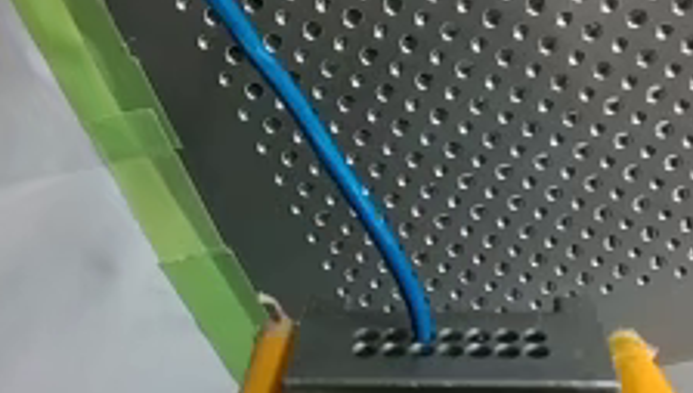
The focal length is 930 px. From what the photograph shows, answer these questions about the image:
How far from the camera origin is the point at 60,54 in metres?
0.46

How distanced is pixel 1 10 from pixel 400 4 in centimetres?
18.5

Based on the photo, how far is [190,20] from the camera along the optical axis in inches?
17.23

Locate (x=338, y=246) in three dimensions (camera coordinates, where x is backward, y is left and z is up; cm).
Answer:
(-50.7, 0.4, -2.7)

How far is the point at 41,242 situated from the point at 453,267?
0.752 ft

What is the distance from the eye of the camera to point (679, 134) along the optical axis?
17.13 inches

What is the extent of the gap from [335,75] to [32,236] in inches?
8.17

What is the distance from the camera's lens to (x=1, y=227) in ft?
1.76

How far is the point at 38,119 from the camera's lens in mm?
486

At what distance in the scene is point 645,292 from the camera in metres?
0.49

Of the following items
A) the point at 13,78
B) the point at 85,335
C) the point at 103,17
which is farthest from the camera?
the point at 85,335

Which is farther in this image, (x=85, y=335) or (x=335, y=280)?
(x=85, y=335)

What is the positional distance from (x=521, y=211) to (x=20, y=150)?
260 mm

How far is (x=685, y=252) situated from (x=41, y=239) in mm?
350

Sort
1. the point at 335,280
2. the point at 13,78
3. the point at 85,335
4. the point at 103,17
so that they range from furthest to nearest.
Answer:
the point at 85,335 → the point at 335,280 → the point at 13,78 → the point at 103,17

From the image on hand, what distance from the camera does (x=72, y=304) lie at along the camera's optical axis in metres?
0.56

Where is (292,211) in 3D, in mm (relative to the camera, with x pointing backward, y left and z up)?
(-496, 28, -8)

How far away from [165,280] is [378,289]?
0.12 metres

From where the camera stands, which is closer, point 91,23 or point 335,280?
point 91,23

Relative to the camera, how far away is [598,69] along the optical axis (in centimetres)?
42.5

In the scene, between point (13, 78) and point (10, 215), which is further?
point (10, 215)

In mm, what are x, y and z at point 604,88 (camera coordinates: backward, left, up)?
(-426, -120, 51)

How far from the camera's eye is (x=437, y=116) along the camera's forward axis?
0.45 m
